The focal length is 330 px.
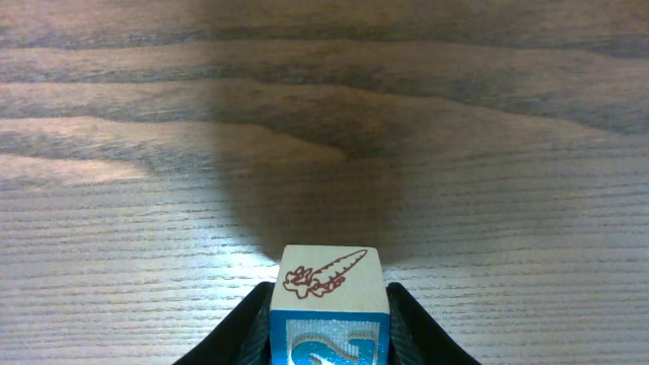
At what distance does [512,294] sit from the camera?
0.112 metres

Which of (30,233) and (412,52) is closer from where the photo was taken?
(412,52)

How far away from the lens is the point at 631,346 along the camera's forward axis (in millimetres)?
118

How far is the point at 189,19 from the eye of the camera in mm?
85

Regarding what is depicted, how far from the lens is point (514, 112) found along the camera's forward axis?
0.091 meters

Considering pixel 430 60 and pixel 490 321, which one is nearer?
pixel 430 60

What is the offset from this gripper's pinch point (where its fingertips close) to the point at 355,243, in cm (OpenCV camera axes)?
(1.0, -1.4, 1.0)

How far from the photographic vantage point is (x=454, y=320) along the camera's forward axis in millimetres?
116

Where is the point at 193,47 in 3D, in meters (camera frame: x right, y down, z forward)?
(-0.036, -0.036, 0.087)

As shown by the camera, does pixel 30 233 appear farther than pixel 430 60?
Yes

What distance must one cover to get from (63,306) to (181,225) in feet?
0.193

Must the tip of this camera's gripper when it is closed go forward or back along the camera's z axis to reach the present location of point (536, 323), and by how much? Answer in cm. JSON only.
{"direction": "forward", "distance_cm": 2.1}

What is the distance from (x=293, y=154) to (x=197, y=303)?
0.065 metres

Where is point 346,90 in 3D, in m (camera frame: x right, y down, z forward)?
(0.005, -0.025, 0.090)

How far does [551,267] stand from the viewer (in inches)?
4.24

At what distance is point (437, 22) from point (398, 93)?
20mm

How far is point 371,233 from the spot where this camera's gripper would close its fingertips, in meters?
0.025

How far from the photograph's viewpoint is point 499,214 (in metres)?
0.102

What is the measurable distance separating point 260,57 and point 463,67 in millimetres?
54

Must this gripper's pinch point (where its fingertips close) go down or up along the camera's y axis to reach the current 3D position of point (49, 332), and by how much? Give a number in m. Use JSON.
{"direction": "down", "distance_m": 0.022}

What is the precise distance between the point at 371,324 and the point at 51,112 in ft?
0.348

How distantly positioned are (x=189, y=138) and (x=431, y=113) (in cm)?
7.0

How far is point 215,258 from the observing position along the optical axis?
10.9 cm

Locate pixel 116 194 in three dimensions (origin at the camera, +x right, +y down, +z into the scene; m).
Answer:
(-0.066, 0.004, 0.102)

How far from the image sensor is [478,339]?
11.9cm
